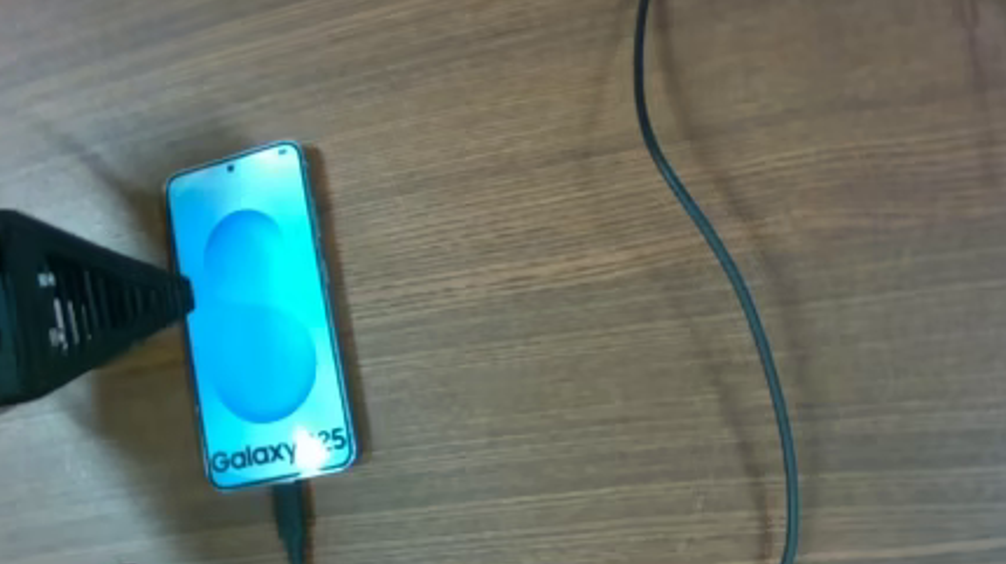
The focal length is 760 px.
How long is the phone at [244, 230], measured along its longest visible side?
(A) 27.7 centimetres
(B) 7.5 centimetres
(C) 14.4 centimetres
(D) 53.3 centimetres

(C) 14.4 centimetres

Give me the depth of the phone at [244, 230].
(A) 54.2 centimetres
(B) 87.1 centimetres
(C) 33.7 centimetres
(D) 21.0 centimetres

(C) 33.7 centimetres

